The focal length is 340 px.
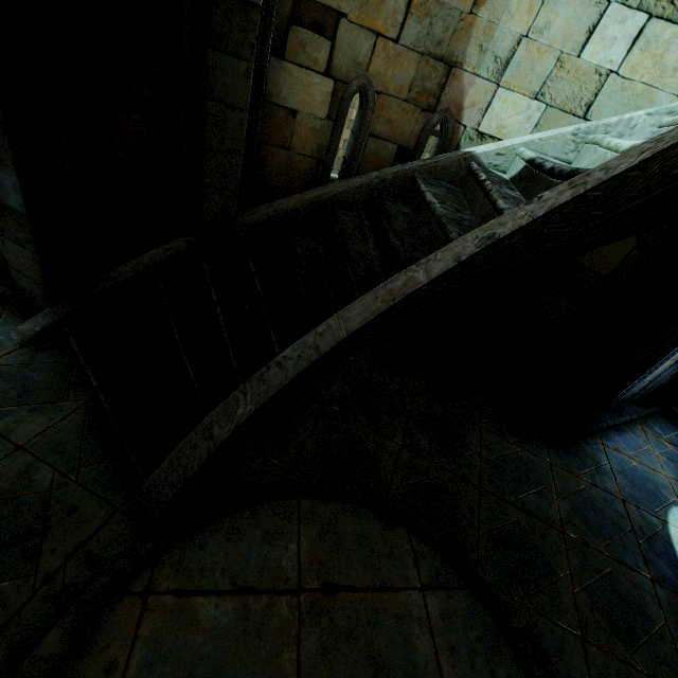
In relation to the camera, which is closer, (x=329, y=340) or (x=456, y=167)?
(x=329, y=340)

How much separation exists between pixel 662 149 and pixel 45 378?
178 inches

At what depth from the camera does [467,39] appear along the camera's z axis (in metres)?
3.29

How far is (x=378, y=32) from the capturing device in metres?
3.24

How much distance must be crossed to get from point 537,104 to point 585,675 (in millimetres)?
5081

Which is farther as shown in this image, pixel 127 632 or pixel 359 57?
pixel 359 57

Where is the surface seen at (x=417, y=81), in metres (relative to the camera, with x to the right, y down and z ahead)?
(0.81, -2.66, 3.50)

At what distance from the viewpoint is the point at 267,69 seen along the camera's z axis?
10.6 ft

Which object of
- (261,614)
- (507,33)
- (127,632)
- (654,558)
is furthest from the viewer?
(654,558)

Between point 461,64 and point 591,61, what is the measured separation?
46.8 inches

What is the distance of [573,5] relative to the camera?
3.04 meters

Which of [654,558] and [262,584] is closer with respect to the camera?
[262,584]

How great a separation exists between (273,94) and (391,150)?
4.53ft

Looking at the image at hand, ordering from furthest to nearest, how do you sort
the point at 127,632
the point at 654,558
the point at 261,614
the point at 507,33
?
1. the point at 654,558
2. the point at 507,33
3. the point at 261,614
4. the point at 127,632

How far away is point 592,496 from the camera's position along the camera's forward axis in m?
4.11

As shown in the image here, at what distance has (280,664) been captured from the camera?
215cm

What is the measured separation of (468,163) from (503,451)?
11.1ft

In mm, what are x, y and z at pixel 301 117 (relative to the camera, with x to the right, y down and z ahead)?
(-395, -2332, 3562)

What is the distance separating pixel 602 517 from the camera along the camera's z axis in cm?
390

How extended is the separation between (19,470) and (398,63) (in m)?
4.86

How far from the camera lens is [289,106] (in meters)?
3.47

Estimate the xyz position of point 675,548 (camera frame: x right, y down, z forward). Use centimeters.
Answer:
(386, 240, 389)

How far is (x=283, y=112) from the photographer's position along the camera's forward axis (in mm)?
3498
